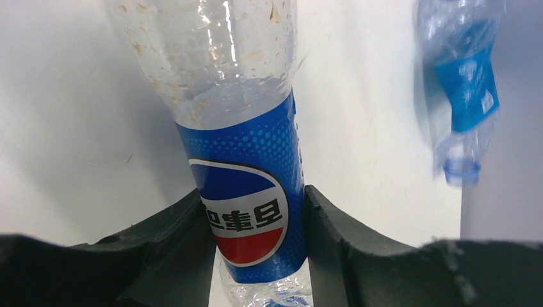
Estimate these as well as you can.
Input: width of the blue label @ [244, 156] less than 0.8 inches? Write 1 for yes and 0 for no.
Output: 0
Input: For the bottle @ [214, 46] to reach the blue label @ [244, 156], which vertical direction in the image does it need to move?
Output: Down.
